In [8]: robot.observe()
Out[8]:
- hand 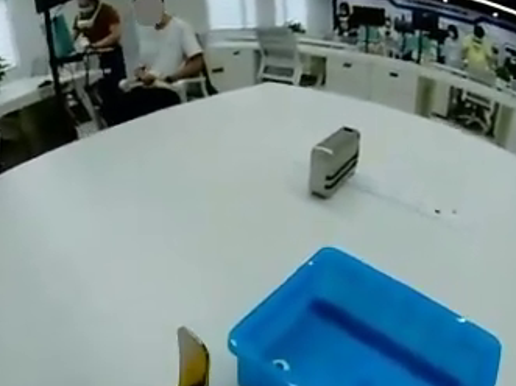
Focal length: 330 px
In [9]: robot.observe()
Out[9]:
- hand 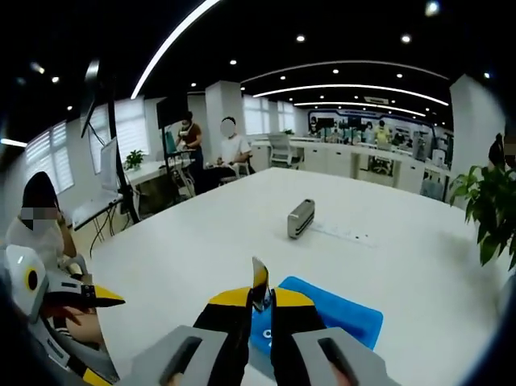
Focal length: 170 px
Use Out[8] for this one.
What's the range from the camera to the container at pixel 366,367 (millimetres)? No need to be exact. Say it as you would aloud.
two hundred thirteen millimetres
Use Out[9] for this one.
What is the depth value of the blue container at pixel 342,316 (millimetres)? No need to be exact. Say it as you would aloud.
one hundred ninety-five millimetres
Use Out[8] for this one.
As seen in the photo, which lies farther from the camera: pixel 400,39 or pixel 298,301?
pixel 400,39
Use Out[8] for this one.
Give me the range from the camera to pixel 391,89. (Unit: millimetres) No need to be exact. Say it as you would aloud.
two thousand one hundred eighty-one millimetres
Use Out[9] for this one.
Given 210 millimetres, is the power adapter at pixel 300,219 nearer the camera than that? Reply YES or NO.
NO
